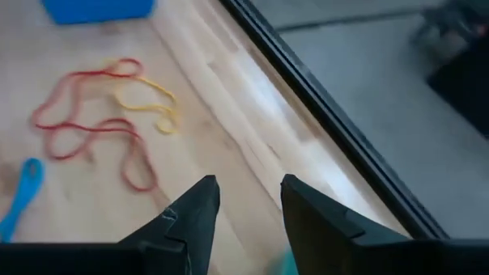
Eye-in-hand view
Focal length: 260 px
The forward offset of the blue basket @ column 82, row 13 from the gripper's fingertips along the approach axis is 10.7 in.
Going by the hand-eye camera, the hand must shift toward the blue basket @ column 82, row 13 up.
The arm's lateral step to align the jaws with the blue basket @ column 82, row 13 is 7.7 in left.
